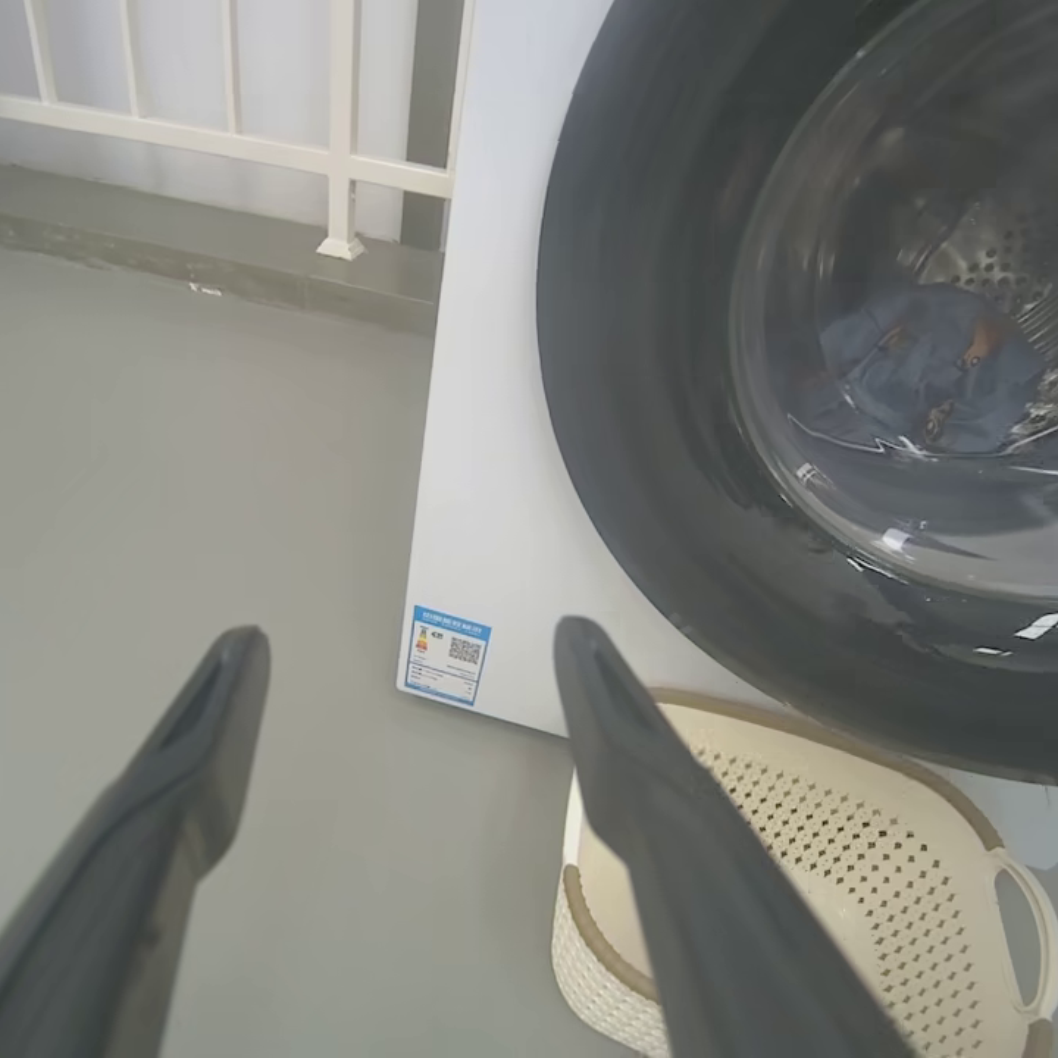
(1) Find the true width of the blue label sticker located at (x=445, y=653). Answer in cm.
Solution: 6.4
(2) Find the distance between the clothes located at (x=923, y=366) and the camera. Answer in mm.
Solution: 470
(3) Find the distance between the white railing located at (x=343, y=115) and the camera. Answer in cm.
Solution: 99.0
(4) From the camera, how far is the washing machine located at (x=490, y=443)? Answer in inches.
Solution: 18.0
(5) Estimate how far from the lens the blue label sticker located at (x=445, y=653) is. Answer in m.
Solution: 0.580
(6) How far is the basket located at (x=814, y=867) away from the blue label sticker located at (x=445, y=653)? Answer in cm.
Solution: 32.0
